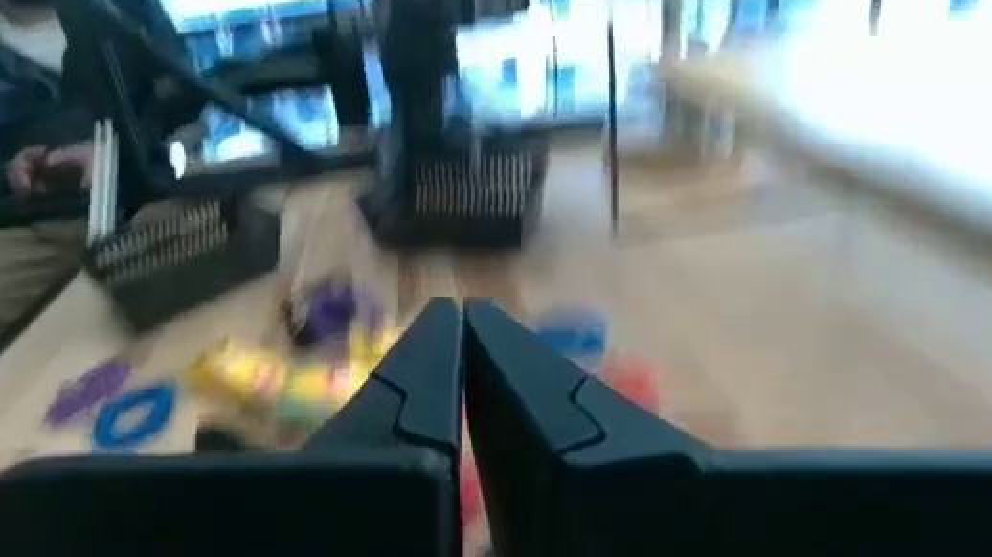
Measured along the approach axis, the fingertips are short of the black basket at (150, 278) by 0.32m.
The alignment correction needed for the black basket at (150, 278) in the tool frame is 0.21m to the left and 0.16m down.
